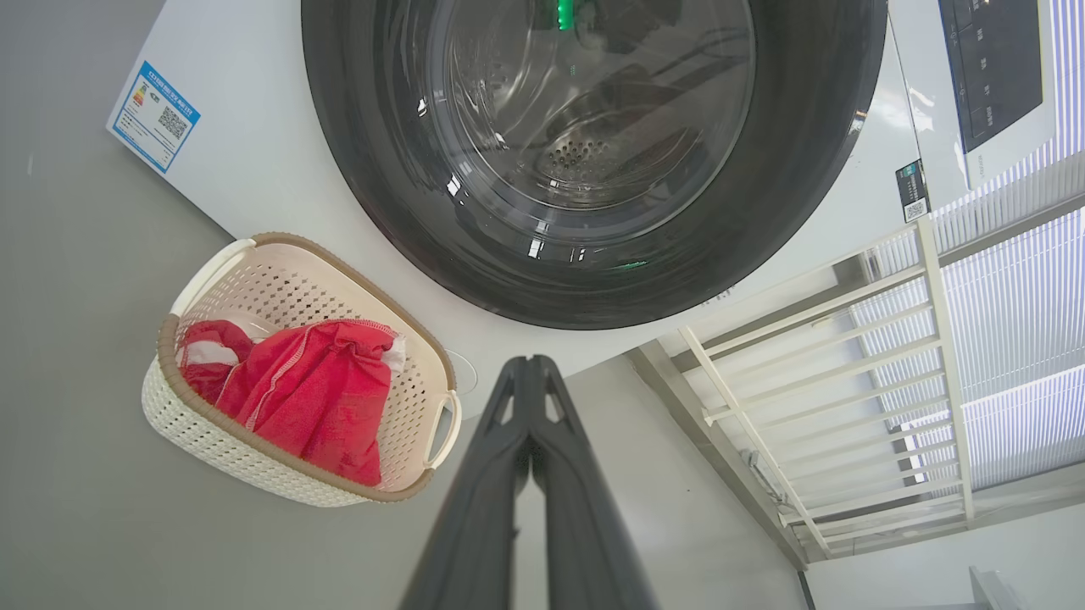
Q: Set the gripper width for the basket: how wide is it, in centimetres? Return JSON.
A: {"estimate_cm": 28.5}
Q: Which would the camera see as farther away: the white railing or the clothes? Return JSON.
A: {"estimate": "white railing"}
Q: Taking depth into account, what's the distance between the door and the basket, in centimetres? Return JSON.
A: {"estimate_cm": 40.8}
